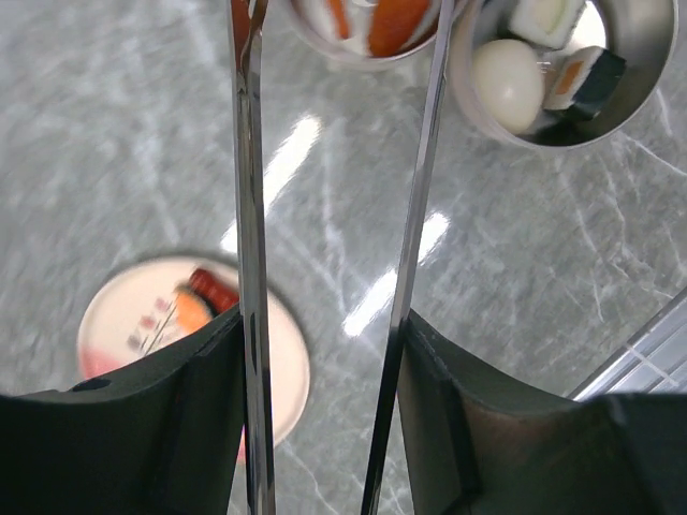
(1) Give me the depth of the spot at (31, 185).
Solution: The depth is 13.4in.
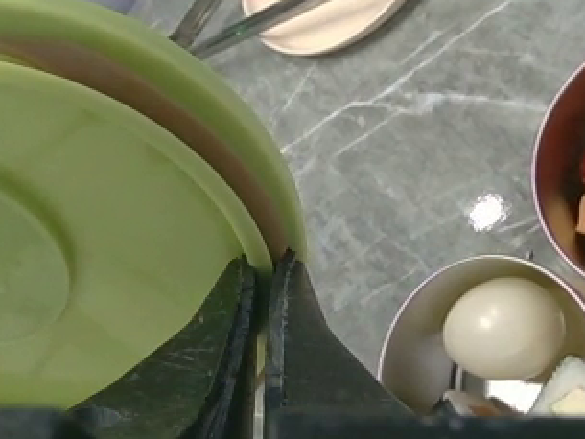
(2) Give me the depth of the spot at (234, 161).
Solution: The depth is 5.2in.
